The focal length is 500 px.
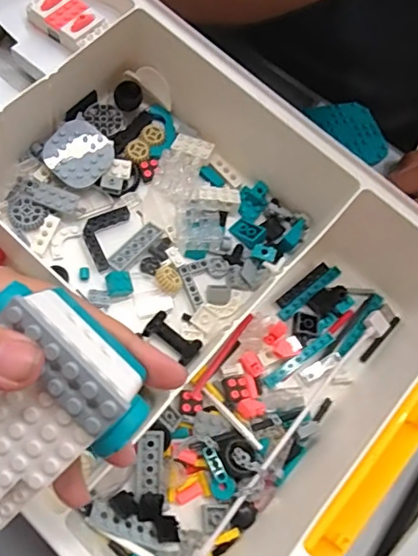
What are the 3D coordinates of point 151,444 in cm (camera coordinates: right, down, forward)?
(-3.8, 10.6, 31.2)

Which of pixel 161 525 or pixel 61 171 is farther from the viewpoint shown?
pixel 61 171

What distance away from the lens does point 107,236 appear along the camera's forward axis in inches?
14.69

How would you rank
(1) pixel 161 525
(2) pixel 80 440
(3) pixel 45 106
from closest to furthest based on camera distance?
(2) pixel 80 440, (1) pixel 161 525, (3) pixel 45 106

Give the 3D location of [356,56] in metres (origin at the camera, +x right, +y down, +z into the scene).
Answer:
(0.143, -0.227, 0.556)

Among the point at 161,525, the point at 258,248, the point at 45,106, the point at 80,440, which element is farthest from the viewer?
the point at 258,248

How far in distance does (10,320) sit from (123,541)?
0.698ft

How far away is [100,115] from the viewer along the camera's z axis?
0.396 metres

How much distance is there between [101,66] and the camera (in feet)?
1.240

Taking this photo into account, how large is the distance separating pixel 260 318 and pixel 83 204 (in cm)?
15.4

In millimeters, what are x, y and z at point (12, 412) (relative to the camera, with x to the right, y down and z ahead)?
(-64, 44, 150)

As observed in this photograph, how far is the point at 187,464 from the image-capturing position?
32.2cm

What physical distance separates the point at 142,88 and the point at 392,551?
0.380 m

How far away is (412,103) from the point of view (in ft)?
1.994

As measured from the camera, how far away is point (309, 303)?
1.281 ft

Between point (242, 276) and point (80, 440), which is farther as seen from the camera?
point (242, 276)

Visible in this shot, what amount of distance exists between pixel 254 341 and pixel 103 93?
234 millimetres

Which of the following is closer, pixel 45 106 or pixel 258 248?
pixel 45 106

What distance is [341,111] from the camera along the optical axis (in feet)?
1.580

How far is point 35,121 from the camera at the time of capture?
350mm

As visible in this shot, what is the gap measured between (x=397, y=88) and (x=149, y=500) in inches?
19.48

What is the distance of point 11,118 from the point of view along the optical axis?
1.057 feet

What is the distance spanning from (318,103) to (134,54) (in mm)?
179
